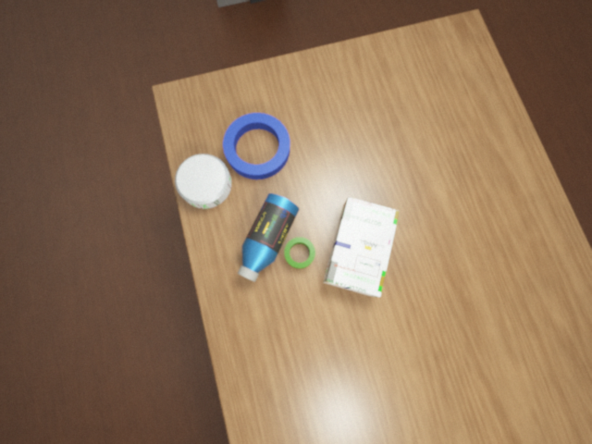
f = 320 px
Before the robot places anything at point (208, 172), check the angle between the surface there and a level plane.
0 deg
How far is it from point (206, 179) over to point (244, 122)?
12cm
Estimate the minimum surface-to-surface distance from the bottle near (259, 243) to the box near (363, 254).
7cm
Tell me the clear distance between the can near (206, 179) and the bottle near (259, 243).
6cm
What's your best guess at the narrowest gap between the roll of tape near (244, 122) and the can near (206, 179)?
1cm
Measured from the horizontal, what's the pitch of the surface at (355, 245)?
0 deg
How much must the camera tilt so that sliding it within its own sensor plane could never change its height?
12 deg
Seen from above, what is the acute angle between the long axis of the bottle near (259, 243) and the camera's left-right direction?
65 deg
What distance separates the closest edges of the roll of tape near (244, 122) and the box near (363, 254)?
12cm
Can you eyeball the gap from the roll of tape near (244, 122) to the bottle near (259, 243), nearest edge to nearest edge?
4cm
